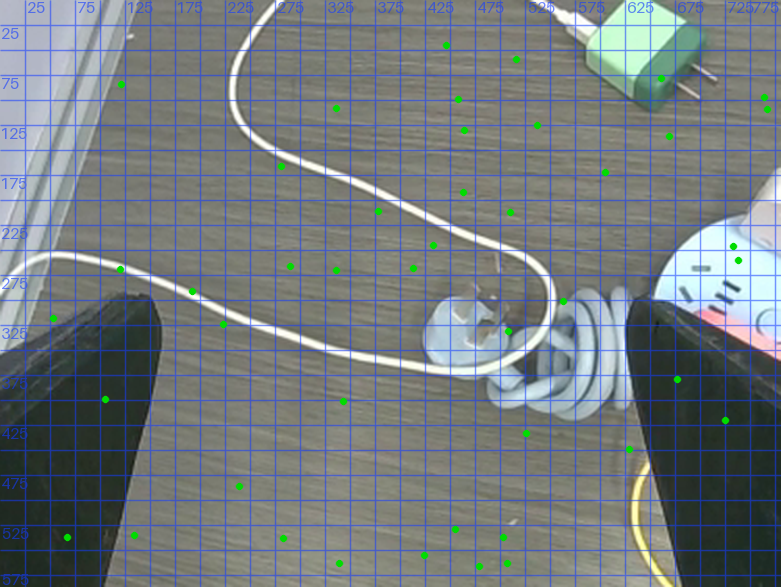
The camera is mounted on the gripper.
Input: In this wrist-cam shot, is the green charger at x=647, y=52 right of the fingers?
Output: Yes.
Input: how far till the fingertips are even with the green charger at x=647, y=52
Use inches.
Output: 8.9 inches.
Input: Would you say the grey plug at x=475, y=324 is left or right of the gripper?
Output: Right.
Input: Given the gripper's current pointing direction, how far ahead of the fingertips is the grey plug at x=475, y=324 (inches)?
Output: 4.4 inches.
